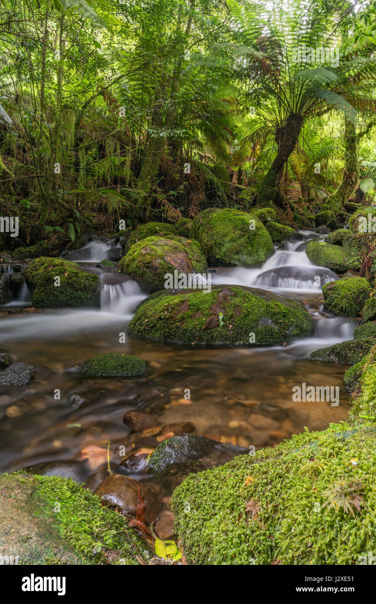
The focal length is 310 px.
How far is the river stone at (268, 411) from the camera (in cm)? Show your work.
Opposite edges: (255, 405), (287, 417)
Actual size: about 29.9 cm
Size in the image = sqrt((287 - 255)^2 + (417 - 405)^2) = 34 px
Depth = focal length * actual size / size in the image = 310 * 29.9 / 34 = 272.6 cm
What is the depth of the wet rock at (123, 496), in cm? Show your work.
Opposite edges: (99, 484), (158, 514)
Actual size: about 36.0 cm
Size in the image = sqrt((158 - 99)^2 + (514 - 484)^2) = 66 px
Depth = focal length * actual size / size in the image = 310 * 36.0 / 66 = 169.1 cm
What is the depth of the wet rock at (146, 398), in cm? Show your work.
Opposite edges: (134, 405), (160, 390)
Actual size: about 28.8 cm
Size in the image = sqrt((160 - 134)^2 + (405 - 390)^2) = 30 px
Depth = focal length * actual size / size in the image = 310 * 28.8 / 30 = 297.6 cm
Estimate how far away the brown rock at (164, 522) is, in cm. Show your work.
Opposite edges: (164, 509), (164, 540)
Actual size: about 15.5 cm
Size in the image = 540 - 509 = 31 px
Depth = focal length * actual size / size in the image = 310 * 15.5 / 31 = 155.0 cm
